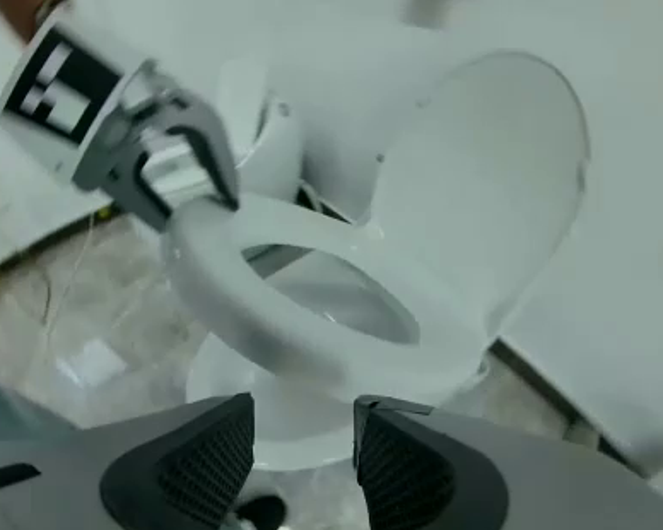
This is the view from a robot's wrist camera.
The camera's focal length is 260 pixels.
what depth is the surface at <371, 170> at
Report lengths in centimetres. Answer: 95.7 cm
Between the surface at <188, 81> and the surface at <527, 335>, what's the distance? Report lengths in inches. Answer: 72.3 in
